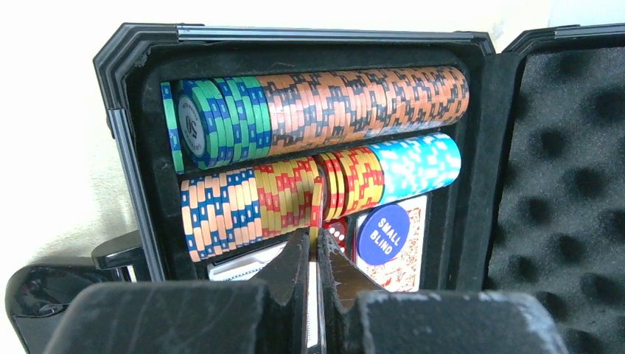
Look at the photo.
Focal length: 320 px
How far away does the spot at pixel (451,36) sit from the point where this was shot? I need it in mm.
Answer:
177
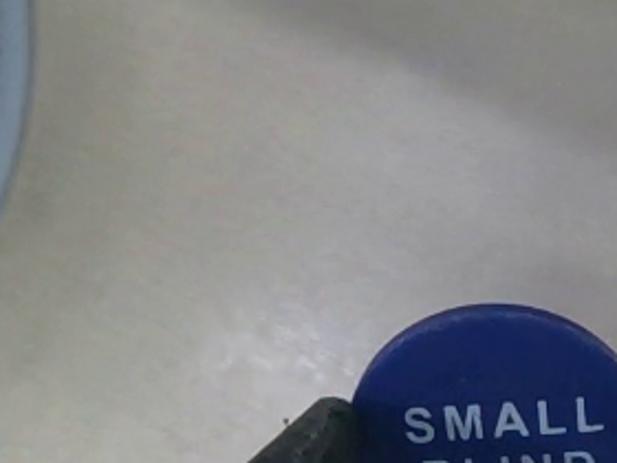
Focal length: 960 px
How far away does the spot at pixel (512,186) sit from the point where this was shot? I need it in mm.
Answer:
221
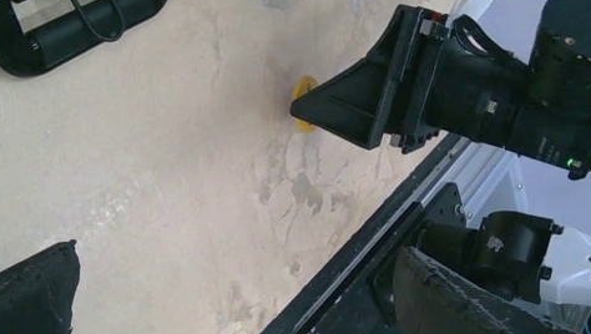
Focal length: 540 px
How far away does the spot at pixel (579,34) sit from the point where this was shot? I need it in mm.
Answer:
282
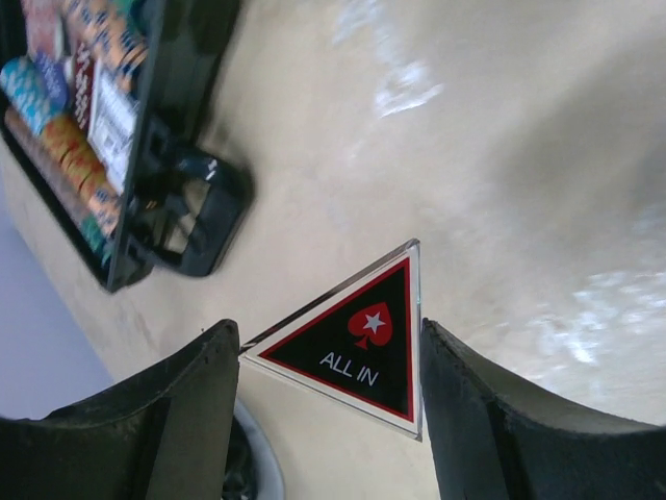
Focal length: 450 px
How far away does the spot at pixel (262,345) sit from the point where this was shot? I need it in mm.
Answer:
141
